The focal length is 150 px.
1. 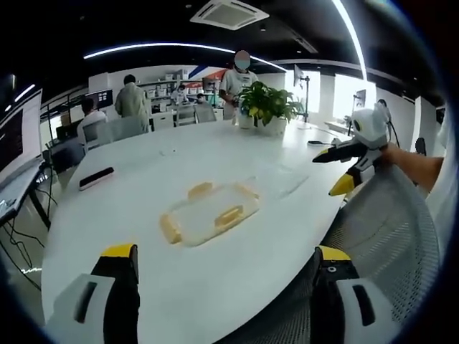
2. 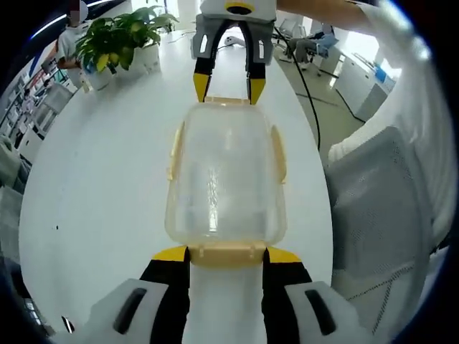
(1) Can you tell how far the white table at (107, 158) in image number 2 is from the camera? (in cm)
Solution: 25.2
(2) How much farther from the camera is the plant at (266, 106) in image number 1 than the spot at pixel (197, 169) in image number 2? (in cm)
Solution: 58.8
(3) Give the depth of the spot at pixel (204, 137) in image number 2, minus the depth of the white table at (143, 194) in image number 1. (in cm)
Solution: -12.5
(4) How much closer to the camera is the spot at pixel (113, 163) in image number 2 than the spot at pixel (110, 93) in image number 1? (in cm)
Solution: 212.2
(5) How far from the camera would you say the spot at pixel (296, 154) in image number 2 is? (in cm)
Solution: 25.9
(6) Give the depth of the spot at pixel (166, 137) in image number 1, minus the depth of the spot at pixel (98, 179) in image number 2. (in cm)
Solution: 60.1
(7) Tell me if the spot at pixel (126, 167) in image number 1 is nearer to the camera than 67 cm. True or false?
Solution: true
